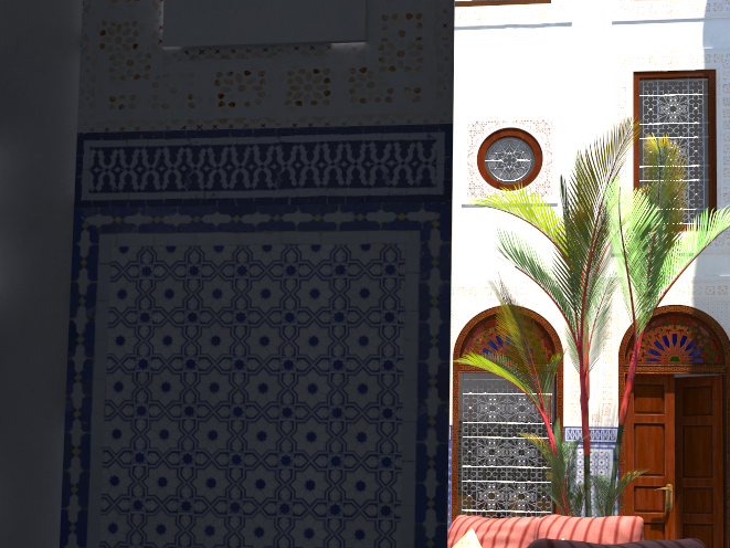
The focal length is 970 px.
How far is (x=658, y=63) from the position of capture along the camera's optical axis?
239 inches

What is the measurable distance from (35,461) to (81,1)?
1.96 feet

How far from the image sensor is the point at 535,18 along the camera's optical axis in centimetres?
622

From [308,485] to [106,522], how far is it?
0.83 feet

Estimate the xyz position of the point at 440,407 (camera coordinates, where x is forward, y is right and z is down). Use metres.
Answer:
(1.14, 0.09, 0.16)

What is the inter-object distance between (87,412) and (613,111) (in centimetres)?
532

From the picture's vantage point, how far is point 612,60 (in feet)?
20.1

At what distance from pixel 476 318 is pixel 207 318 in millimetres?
4732

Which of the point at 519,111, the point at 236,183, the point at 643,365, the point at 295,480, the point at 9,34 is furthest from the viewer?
the point at 519,111

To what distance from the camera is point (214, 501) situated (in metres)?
1.14

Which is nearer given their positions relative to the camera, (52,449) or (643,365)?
(52,449)

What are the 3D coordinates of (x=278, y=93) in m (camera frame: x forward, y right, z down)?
(1.25, -0.11, -0.22)

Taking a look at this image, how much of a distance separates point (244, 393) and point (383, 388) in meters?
0.17

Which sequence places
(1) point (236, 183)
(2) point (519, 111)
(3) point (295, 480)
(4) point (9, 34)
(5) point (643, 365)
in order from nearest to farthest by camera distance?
(3) point (295, 480)
(1) point (236, 183)
(4) point (9, 34)
(5) point (643, 365)
(2) point (519, 111)

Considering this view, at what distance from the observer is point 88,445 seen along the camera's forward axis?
1164 millimetres

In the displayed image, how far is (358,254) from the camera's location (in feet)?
3.90

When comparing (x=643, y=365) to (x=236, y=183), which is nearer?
(x=236, y=183)

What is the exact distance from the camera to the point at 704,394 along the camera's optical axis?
5.69m

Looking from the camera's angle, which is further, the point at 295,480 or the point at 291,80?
the point at 291,80

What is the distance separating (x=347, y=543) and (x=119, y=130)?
23.2 inches

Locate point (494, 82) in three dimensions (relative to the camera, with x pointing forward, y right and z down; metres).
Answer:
(6.16, 0.78, -1.14)

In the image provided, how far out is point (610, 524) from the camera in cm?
412

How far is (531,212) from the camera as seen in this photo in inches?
206
